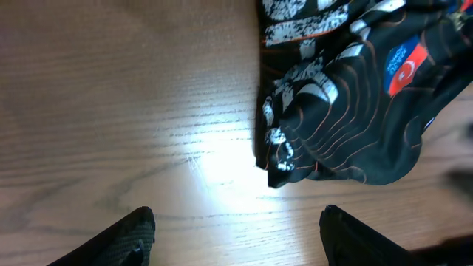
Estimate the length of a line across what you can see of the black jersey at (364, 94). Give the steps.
Real size ≈ 14.6 cm
Endpoints: (257, 94), (458, 94)
Size in the image = 458 - 257 = 201 px
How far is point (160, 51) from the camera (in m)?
0.172
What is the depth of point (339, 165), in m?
0.168
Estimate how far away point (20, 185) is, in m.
0.205
